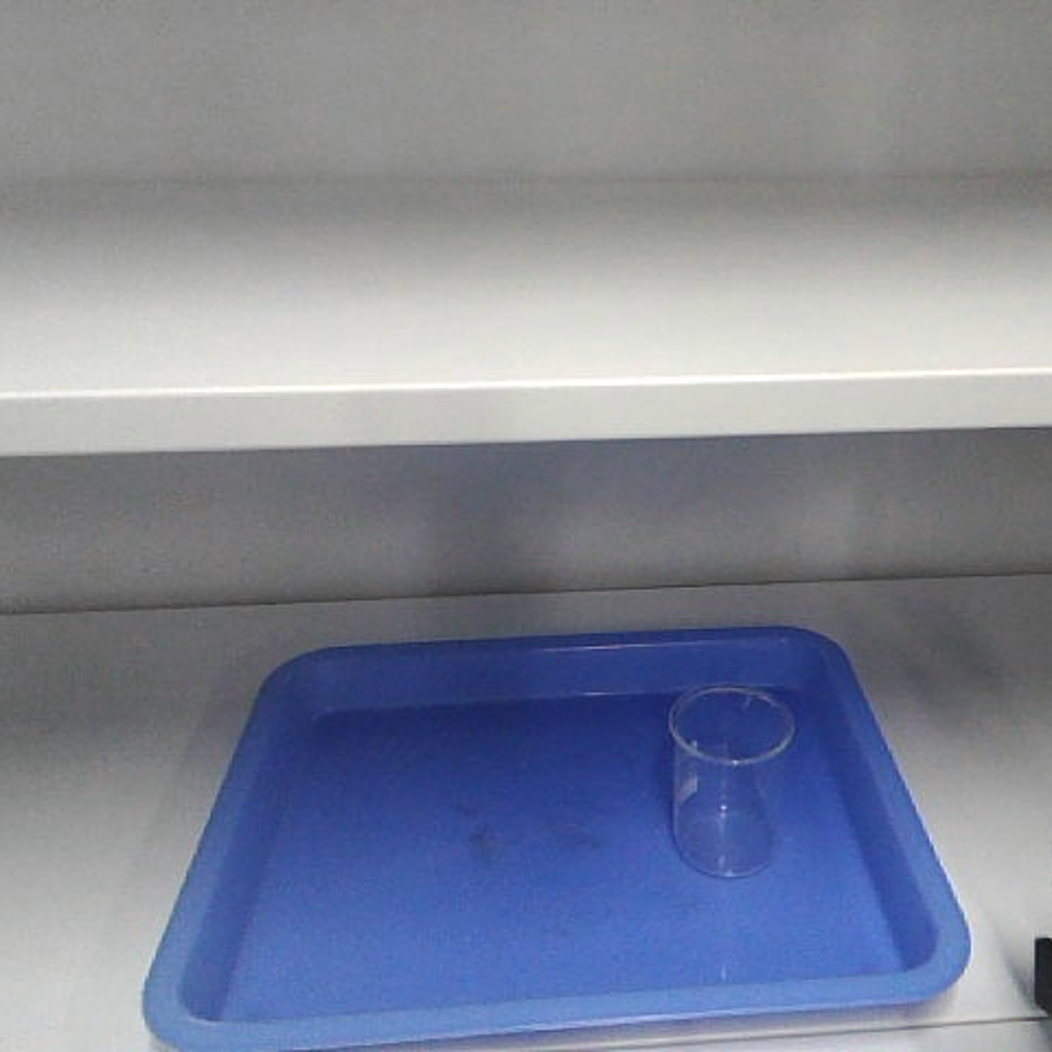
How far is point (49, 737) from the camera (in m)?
0.607
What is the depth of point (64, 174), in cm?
61.9
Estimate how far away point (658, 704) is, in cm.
63.7
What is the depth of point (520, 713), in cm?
62.7
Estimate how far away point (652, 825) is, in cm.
54.5
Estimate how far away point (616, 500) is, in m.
0.744
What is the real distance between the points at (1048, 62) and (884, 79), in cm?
9.9
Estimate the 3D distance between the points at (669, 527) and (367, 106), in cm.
32.9
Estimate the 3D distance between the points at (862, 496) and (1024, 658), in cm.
15.4
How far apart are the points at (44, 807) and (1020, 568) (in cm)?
63.6
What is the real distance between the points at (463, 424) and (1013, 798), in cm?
39.2
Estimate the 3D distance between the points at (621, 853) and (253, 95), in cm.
46.8
